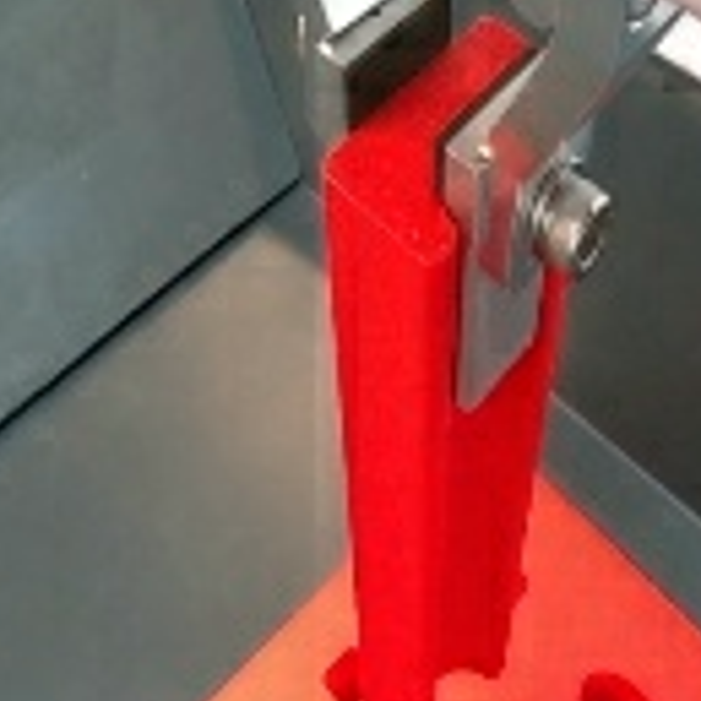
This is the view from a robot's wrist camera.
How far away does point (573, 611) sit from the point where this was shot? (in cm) Approximately 35.8 centimeters.
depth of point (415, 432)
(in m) Approximately 0.145 meters.
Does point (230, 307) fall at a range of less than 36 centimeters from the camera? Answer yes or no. No.
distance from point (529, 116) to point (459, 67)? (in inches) Approximately 1.1 inches.
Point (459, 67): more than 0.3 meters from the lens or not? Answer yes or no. No.
